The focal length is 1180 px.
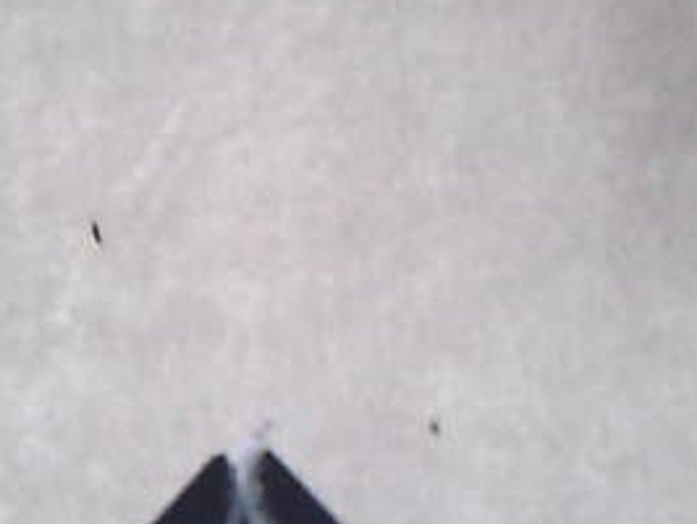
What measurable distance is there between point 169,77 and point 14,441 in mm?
107

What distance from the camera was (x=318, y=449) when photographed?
30.1 centimetres

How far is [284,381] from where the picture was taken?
0.30m

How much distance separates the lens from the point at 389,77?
30.7 cm

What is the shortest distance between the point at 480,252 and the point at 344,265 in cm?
3.4

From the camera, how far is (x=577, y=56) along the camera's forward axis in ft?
0.99

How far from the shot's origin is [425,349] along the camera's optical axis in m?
0.30

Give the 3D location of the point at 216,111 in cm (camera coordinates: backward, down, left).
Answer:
(-31.2, -4.0, 3.5)

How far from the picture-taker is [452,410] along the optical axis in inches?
11.71

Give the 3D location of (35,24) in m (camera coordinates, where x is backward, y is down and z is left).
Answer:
(-0.320, -0.066, 0.086)

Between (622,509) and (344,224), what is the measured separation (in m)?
0.10

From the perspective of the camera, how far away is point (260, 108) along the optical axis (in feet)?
1.02

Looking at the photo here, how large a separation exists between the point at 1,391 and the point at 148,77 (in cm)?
9.4

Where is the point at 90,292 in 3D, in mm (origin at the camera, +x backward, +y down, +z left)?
(-312, 8, 69)

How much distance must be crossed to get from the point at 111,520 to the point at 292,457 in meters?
0.05

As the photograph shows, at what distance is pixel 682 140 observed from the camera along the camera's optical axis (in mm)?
296

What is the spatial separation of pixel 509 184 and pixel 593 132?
24 mm

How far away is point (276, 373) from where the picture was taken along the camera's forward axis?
0.997 ft
